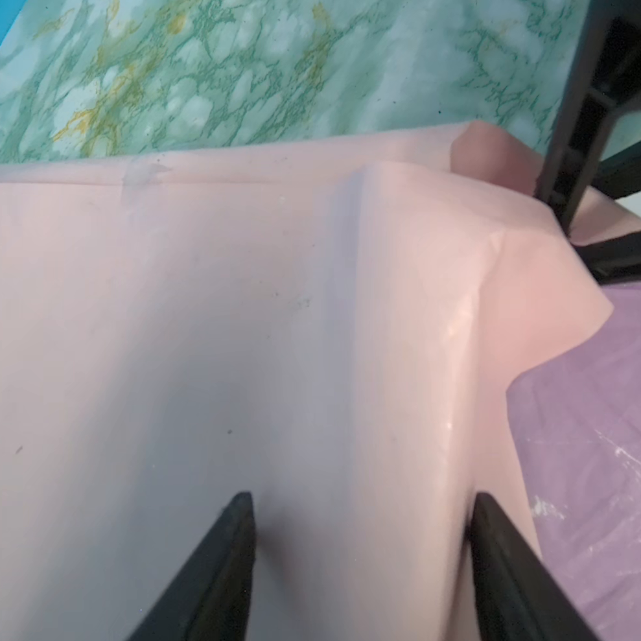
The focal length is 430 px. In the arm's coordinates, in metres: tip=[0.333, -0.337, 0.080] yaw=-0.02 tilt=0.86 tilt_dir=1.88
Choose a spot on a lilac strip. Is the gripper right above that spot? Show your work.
Lilac strip: pixel (600, 444)
Going straight down, the gripper lands at: (356, 517)
Gap right in the picture ≈ 0.058 m
Gap up in the picture ≈ 0.011 m
Picture right, in the arm's axes = (cos(yaw), sin(yaw)) = (cos(-0.02), sin(-0.02)) = (1.000, -0.020)
Picture up, in the arm's axes = (-sin(yaw), cos(yaw)) = (0.020, 1.000)
Move = gap right × picture right + gap up × picture up = 0.058 × (1.000, -0.020) + 0.011 × (0.020, 1.000) = (0.058, 0.010) m
Target = tip + move = (0.333, -0.337) + (0.058, 0.010) = (0.391, -0.327) m
Distance to move = √(0.058² + 0.010²) = 0.059 m
Lined up (within 0.02 m)? 0.059 ≥ 0.02, so no
